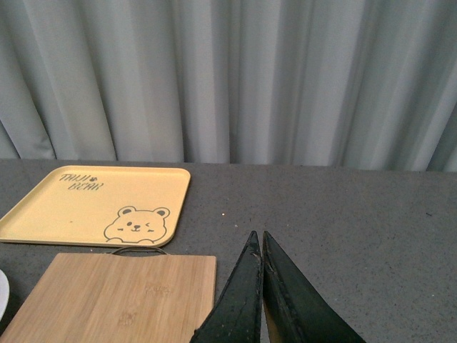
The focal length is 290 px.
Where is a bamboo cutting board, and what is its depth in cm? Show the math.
Location: (98, 298)
Edges: (28, 298), (213, 298)
Apparent span = 213 - 28 = 185 px
True span ≈ 23.6 cm
Depth = focal length · true span / apparent span = 290 · 23.6 / 185 = 37.0 cm
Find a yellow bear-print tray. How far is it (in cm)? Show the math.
Location: (83, 205)
Edges: (17, 204), (180, 208)
Apparent span = √((180 - 17)² + (208 - 204)²) = 163 px
True span ≈ 30.4 cm
Depth = focal length · true span / apparent span = 290 · 30.4 / 163 = 54.1 cm
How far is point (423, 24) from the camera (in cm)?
49.6
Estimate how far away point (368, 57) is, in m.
0.569
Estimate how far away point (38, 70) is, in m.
0.576
